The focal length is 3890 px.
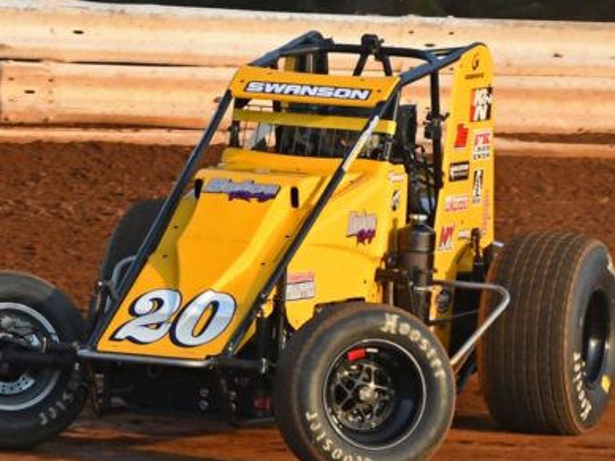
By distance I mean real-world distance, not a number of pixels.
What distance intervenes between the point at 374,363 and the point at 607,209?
12.9 m

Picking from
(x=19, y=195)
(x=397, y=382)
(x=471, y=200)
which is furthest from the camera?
(x=19, y=195)

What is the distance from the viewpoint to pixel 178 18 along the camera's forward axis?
96.3ft

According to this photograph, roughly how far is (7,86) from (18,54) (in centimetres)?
26

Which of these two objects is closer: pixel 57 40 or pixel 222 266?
pixel 222 266

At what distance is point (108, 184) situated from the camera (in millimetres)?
28600

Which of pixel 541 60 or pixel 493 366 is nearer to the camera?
pixel 493 366

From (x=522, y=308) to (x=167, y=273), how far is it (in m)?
2.07

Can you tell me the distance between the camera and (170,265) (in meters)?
16.2

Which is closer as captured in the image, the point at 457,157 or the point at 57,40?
the point at 457,157

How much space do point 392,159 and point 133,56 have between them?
11.8m

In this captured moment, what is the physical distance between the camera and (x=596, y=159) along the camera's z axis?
97.3 feet

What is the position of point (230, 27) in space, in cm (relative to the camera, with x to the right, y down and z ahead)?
(-58, -152, 2923)

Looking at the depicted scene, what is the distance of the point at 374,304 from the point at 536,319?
2175 mm

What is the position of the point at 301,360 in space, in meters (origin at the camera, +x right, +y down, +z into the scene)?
(-0.02, 0.49, 14.74)

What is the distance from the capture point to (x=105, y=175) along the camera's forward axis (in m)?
28.9

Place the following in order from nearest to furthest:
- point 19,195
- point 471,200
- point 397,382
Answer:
point 397,382
point 471,200
point 19,195

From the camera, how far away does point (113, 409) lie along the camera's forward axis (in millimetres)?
16323

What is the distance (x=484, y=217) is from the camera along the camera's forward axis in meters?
18.7

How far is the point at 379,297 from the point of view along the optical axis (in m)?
16.9

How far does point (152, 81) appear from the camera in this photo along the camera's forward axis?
2912 centimetres

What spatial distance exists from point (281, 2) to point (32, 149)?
12173 mm

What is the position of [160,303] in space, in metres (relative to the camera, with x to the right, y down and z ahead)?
(-0.59, 0.30, 15.76)
